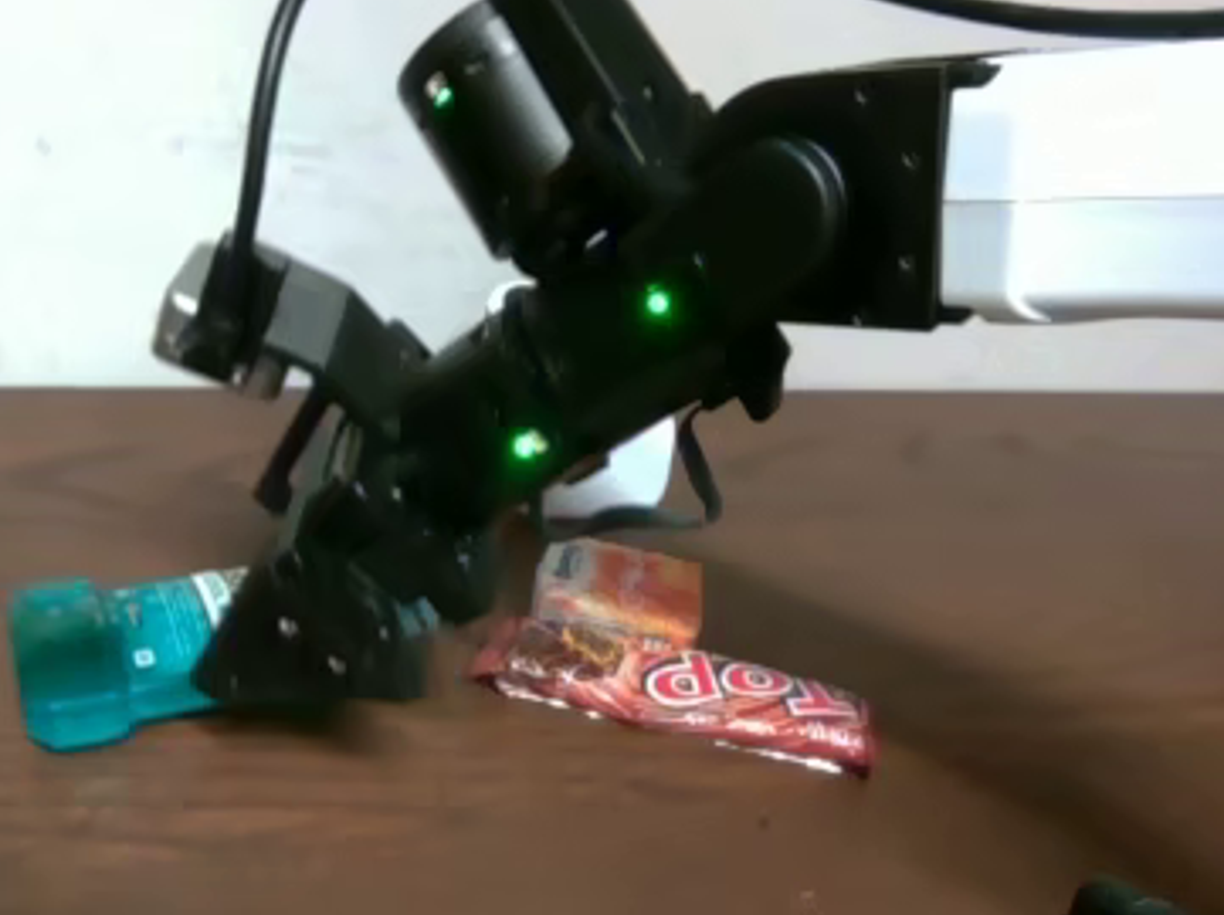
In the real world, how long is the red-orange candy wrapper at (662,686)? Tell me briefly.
In real life, the red-orange candy wrapper at (662,686) is about 0.168 m long.

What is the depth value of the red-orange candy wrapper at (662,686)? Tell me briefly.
The red-orange candy wrapper at (662,686) has a depth from the camera of 0.469 m.

